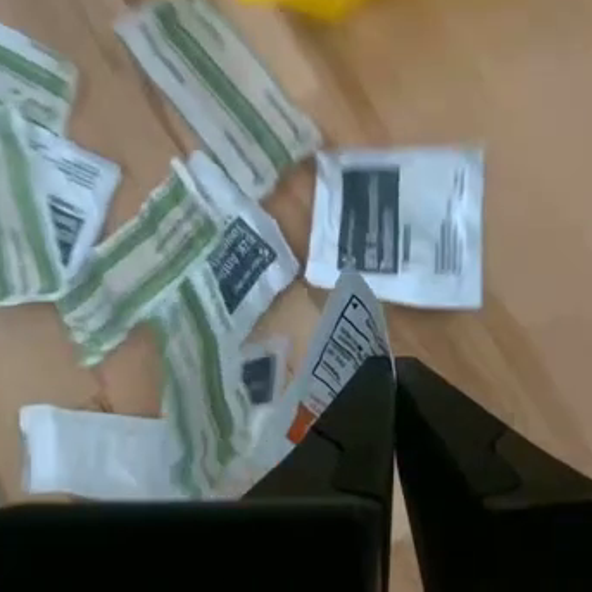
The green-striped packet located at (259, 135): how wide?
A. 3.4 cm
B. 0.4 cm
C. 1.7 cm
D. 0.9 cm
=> A.
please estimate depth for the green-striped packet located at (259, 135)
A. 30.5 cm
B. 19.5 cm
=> B.
